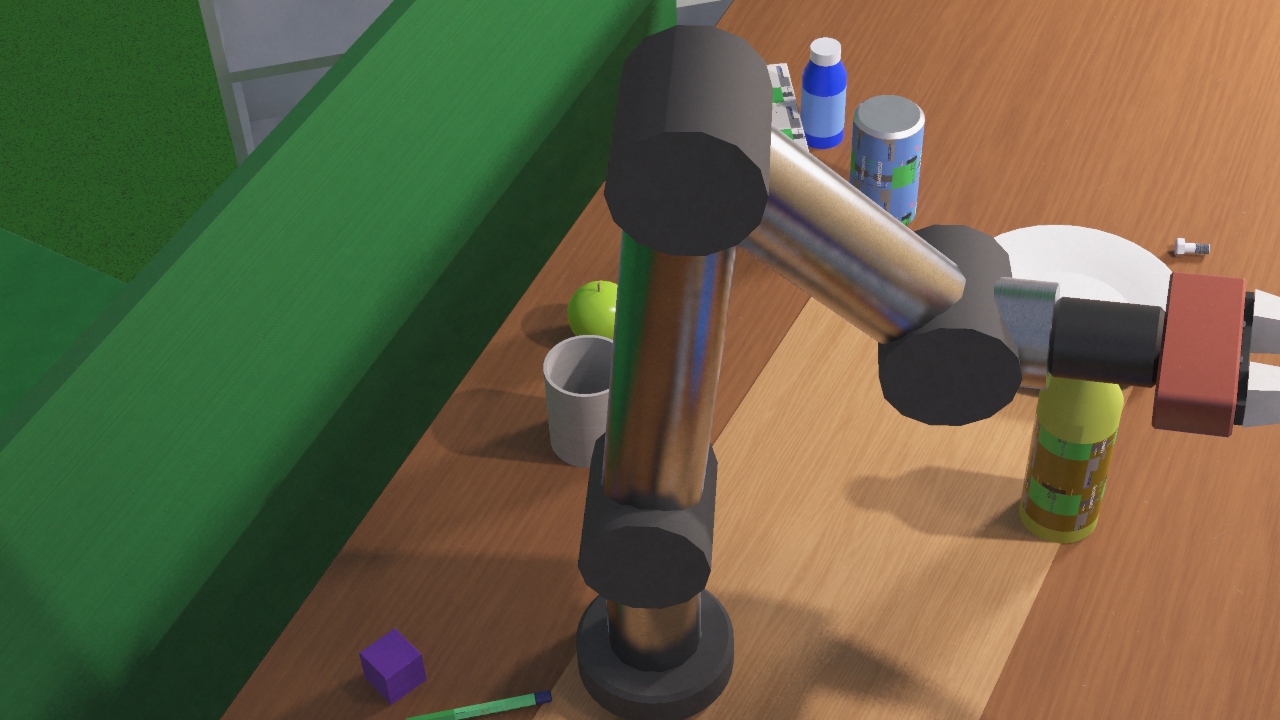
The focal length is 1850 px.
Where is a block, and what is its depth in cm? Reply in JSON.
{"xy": [393, 666], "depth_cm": 140.7}
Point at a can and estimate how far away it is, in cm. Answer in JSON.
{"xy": [888, 153], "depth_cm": 171.7}
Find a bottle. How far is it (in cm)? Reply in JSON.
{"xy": [1069, 458], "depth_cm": 144.0}
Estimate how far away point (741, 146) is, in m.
1.016
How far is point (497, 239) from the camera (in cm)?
211.4
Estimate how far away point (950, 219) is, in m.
1.802
